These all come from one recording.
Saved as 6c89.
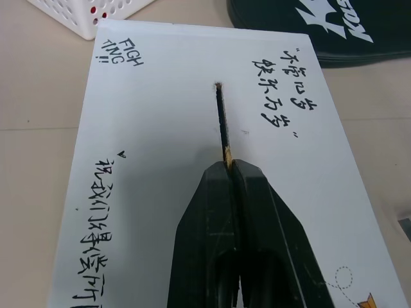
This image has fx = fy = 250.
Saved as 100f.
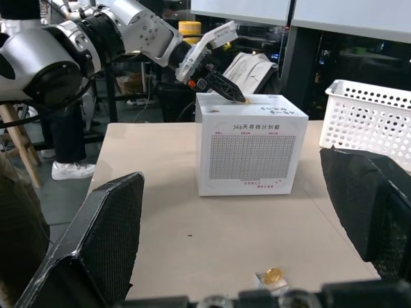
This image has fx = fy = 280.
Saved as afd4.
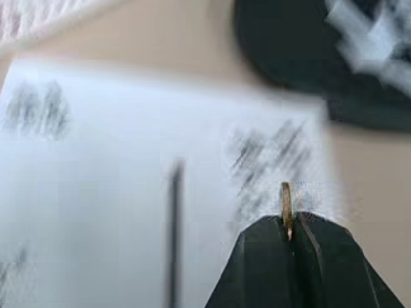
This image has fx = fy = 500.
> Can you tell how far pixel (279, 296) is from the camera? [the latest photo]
The image puts pixel (279, 296) at a depth of 65 mm.
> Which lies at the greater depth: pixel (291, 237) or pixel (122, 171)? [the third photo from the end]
Of pixel (291, 237) and pixel (122, 171), the one farther from the camera is pixel (122, 171).
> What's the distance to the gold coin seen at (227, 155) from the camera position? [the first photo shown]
The camera is separated from the gold coin seen at (227, 155) by 94 mm.
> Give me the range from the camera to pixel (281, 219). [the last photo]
The camera is separated from pixel (281, 219) by 90 mm.
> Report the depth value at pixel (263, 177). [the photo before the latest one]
The range from the camera to pixel (263, 177) is 443 mm.
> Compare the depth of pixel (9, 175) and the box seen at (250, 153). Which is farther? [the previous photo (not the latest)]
Seen from the camera, of pixel (9, 175) and the box seen at (250, 153) the further one is pixel (9, 175).
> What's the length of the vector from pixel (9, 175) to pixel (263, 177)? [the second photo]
Pixel (9, 175) and pixel (263, 177) sit about 607 mm from each other.
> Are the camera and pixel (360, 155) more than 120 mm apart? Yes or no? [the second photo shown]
no
